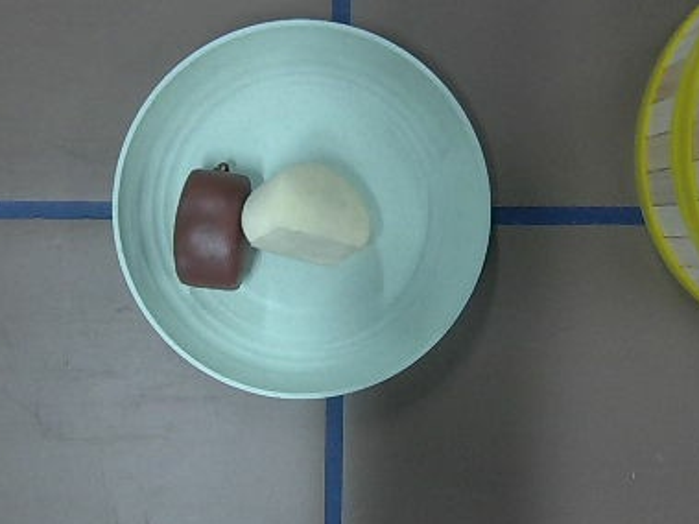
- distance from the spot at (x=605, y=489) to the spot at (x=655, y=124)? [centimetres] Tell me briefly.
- Taking depth into account, the spot at (x=605, y=489) and the spot at (x=655, y=124) are 20.6 cm apart.
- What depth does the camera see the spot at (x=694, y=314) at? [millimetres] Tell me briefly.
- The camera is separated from the spot at (x=694, y=314) by 482 mm.
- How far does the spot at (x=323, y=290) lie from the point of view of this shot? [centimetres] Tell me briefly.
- In camera coordinates, the spot at (x=323, y=290) has a depth of 47.7 cm.
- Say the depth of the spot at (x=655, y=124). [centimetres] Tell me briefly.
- Along the camera's viewing axis, the spot at (x=655, y=124) is 44.0 cm out.
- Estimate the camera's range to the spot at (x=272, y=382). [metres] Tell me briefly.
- Along the camera's viewing axis, the spot at (x=272, y=382) is 0.462 m out.
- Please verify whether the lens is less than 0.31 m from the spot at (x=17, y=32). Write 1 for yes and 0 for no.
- 0
